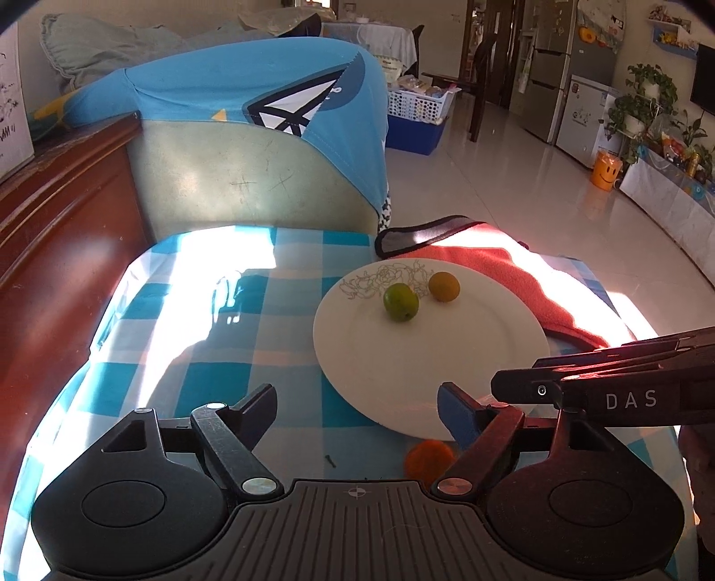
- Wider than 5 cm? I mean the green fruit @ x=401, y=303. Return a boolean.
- false
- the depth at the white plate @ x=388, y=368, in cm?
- 25.3 cm or so.
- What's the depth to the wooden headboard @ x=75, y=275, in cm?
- Approximately 23.4 cm.
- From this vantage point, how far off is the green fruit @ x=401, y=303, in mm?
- Its depth is about 286 mm.
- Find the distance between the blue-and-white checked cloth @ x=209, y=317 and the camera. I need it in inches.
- Roughly 11.5 in.
